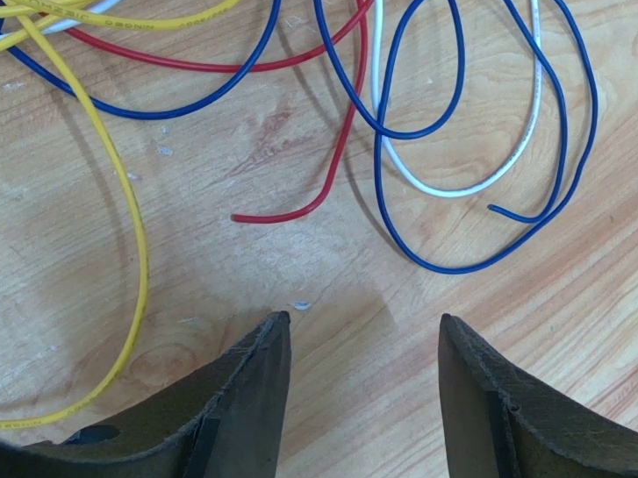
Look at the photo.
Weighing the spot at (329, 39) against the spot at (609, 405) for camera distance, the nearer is the spot at (329, 39).
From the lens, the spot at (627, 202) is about 7.9 inches away.
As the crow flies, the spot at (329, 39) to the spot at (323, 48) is 0.3 inches.
